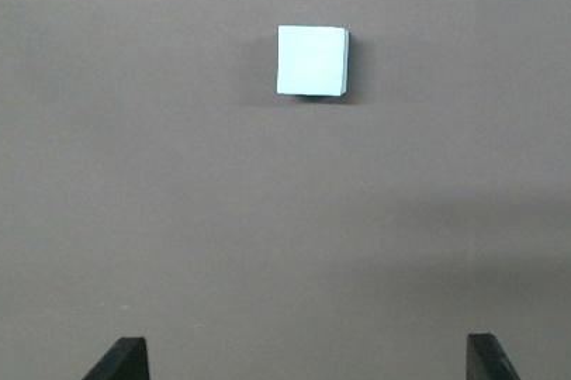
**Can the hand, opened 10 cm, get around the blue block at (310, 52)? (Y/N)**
Y

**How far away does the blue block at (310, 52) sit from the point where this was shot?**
Depth: 479 mm.

